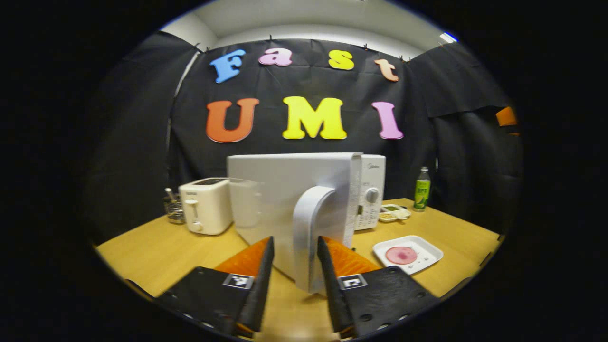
**depth of the point at (x=410, y=256)**
21.6 centimeters or so.

**I'm wondering how far the point at (x=431, y=169) is from the point at (x=303, y=66).**
The distance is about 114.1 centimeters.

**If I'm looking through this camera, how far away is the point at (x=431, y=169)?**
Around 76.4 centimeters.

**More than 7 centimeters between the camera and the point at (x=324, y=185)?**
Yes

**The point at (x=303, y=66) further away than the point at (x=239, y=262)?**
Yes

**What's the camera-distance offset of the point at (x=382, y=88) beyond the point at (x=230, y=229)?**
By about 36.5 centimeters.

